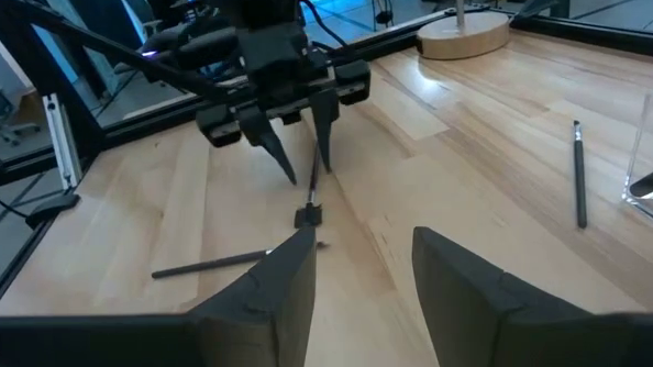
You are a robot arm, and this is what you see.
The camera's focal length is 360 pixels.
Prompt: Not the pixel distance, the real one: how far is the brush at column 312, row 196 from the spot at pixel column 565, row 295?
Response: 213 millimeters

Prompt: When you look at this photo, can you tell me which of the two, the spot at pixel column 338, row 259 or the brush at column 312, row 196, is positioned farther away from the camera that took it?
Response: The brush at column 312, row 196

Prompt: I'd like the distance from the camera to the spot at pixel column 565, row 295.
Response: 200 millimeters

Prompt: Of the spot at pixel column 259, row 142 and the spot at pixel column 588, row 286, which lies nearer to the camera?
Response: The spot at pixel column 588, row 286

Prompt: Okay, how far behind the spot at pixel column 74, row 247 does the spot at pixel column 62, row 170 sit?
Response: 134 millimeters

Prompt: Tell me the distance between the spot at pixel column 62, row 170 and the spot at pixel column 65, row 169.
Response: 5 millimeters

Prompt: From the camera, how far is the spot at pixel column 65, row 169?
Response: 513 millimeters

